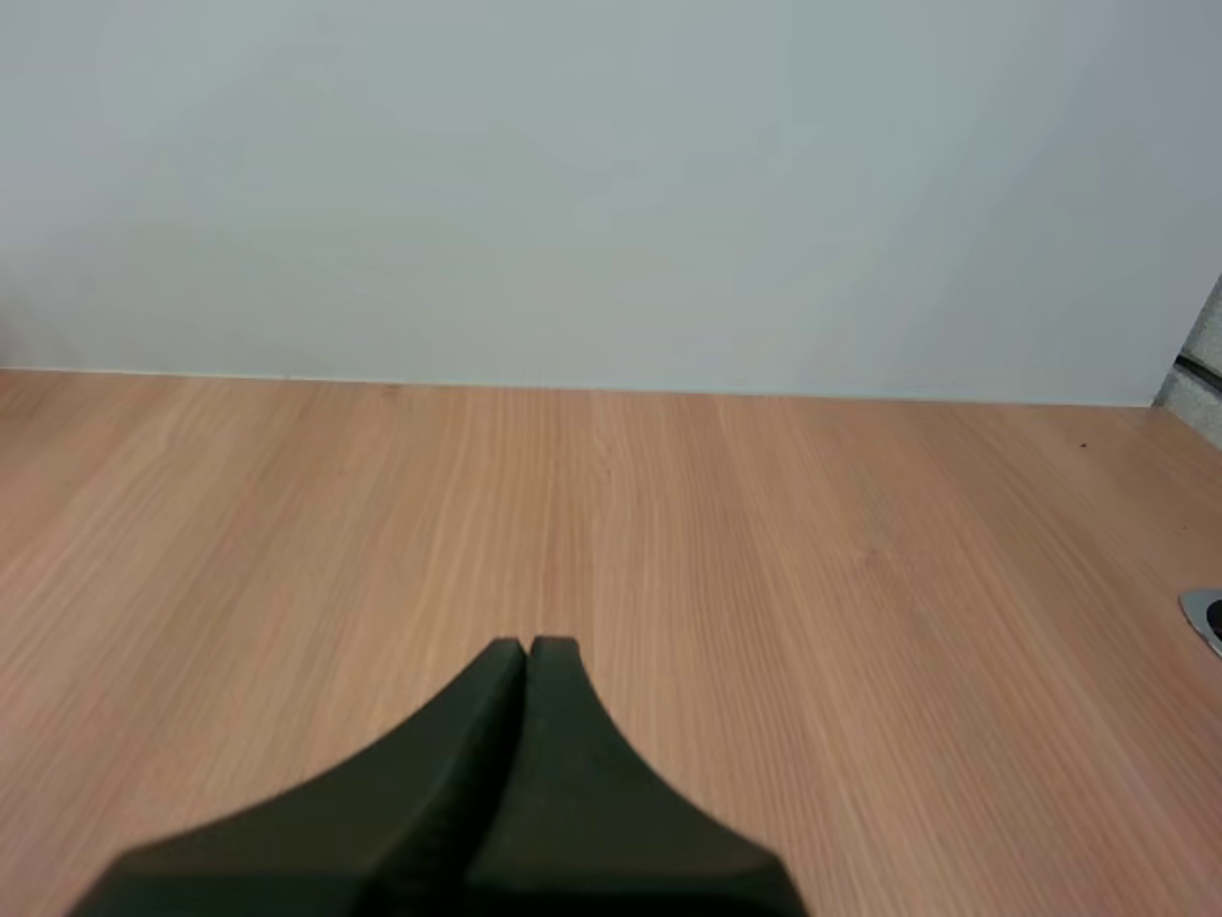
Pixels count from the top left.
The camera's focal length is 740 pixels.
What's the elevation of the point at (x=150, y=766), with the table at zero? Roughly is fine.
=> 0 centimetres
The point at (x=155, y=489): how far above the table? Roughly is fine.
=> 0 centimetres
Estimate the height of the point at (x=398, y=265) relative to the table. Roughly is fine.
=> 8 centimetres
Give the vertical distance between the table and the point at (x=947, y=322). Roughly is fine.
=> 6 centimetres
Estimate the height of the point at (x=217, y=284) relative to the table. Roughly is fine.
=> 6 centimetres
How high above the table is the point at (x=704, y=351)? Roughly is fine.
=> 3 centimetres
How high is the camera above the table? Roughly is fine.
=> 25 centimetres
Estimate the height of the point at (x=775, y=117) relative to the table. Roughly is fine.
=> 18 centimetres
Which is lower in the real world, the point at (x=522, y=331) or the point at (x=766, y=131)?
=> the point at (x=522, y=331)
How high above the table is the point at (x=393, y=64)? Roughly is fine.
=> 19 centimetres
